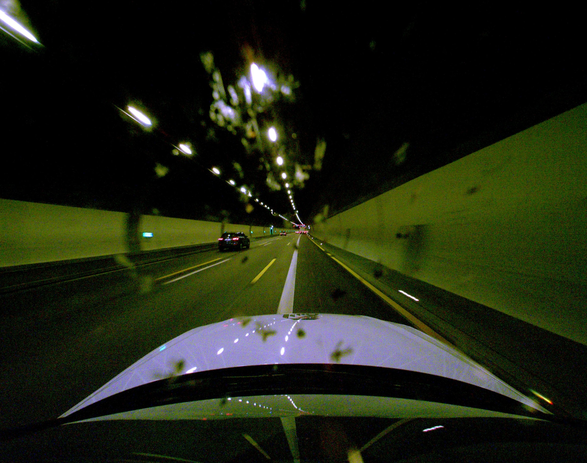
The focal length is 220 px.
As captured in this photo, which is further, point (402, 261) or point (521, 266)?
point (402, 261)

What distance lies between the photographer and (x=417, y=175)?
6.43 meters

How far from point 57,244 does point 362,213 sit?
16816mm

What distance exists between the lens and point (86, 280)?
736 centimetres

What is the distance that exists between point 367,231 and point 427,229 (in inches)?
221

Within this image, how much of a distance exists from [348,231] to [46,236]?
17.7m

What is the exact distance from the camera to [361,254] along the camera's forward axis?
1236 cm

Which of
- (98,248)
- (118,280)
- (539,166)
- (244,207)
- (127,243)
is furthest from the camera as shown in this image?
(244,207)

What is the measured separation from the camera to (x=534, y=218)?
3465mm

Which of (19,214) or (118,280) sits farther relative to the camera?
(19,214)

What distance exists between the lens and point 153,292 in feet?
18.4

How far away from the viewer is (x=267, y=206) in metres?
52.8

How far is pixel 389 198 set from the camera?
8.77 meters

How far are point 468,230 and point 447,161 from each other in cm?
166

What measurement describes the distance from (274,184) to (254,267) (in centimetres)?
2304

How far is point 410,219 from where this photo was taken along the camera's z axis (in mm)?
7320

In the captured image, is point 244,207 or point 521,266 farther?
point 244,207

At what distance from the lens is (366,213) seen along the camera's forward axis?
1200cm

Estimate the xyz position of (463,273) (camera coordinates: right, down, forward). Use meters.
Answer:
(3.58, 0.93, 4.74)

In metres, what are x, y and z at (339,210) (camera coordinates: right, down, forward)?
(3.62, -1.69, 18.87)

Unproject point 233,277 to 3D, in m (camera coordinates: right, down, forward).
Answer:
(-2.19, 1.57, 7.46)

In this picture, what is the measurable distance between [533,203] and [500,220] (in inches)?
24.1

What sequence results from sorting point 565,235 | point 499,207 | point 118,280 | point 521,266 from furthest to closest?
point 118,280 > point 499,207 > point 521,266 > point 565,235
